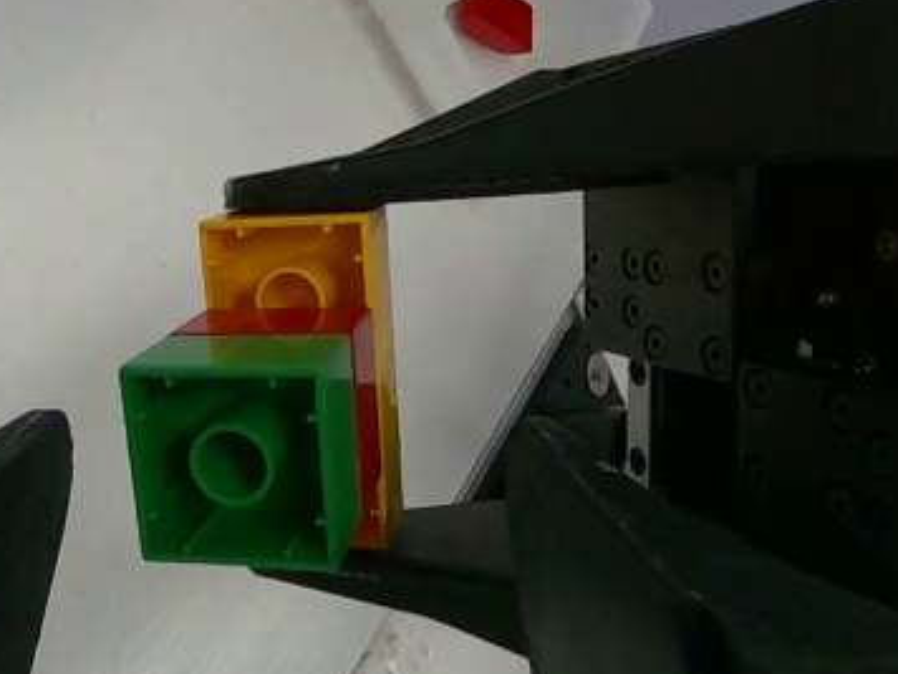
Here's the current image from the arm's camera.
Operator: If the red lego near (x=493, y=16) stays put and the green brick near (x=240, y=422) is nudged so they touch, which way is the green brick near (x=240, y=422) nudged, left or right, as the camera sees it?
Robot: right
Operator: If you stood in front of the camera, facing it, which way, right or left, would you turn your head to look straight at the green brick near (x=240, y=422)?
Robot: right
Operator: Advising a photographer using on-camera flash on two matching objects: which risks being underexposed, the red lego near (x=493, y=16) or the green brick near (x=240, y=422)?
Robot: the red lego
Operator: Making a collage where they overlap and the real depth order is kept, which of the green brick near (x=240, y=422) or the red lego near (x=493, y=16) goes behind?
Robot: the red lego
